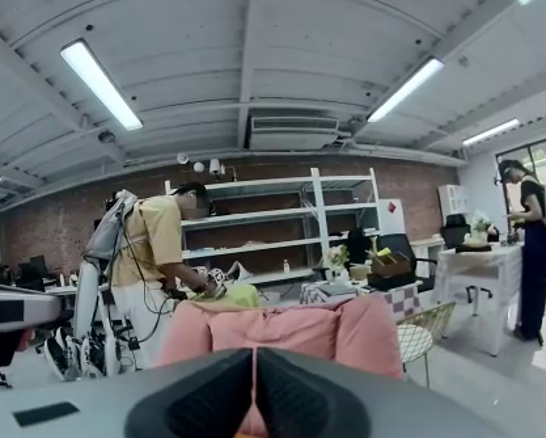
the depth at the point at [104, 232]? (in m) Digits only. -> 0.760
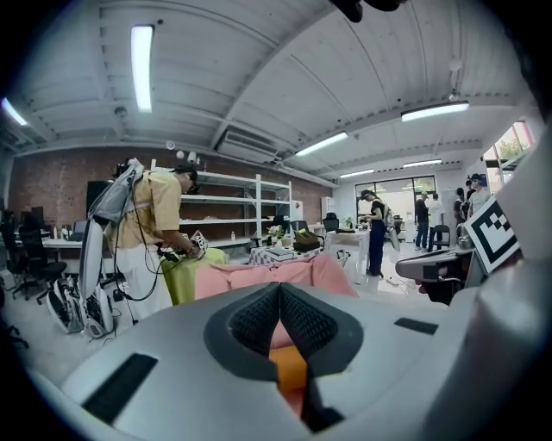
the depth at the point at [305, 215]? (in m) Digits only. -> 4.811
